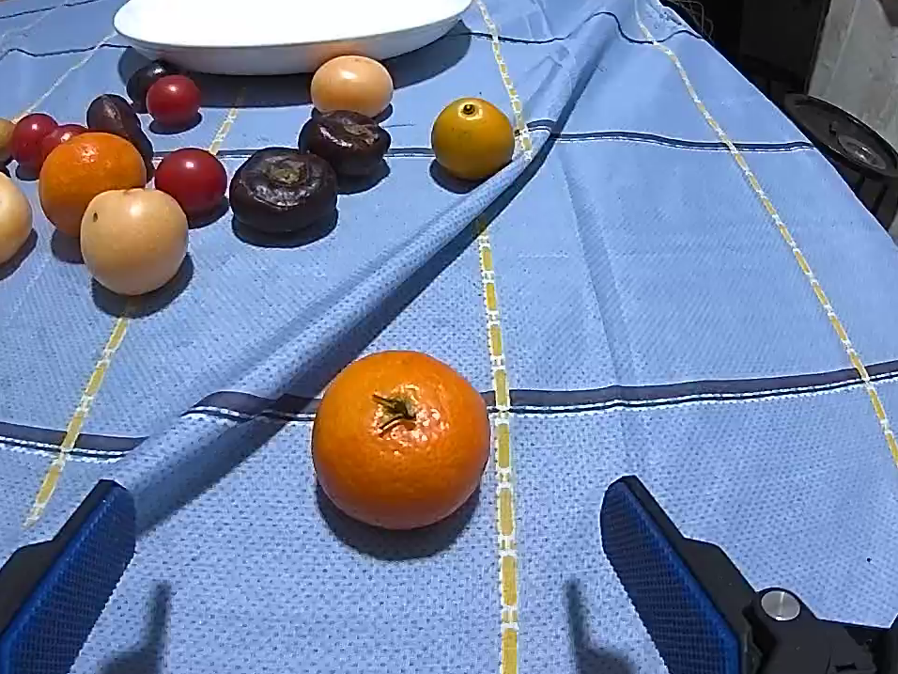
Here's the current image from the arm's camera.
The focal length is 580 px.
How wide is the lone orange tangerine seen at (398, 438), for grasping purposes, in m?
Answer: 0.042 metres
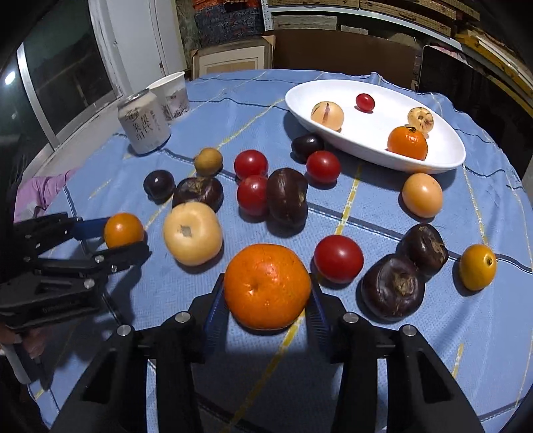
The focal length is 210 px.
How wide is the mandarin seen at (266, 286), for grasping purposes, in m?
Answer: 0.044 metres
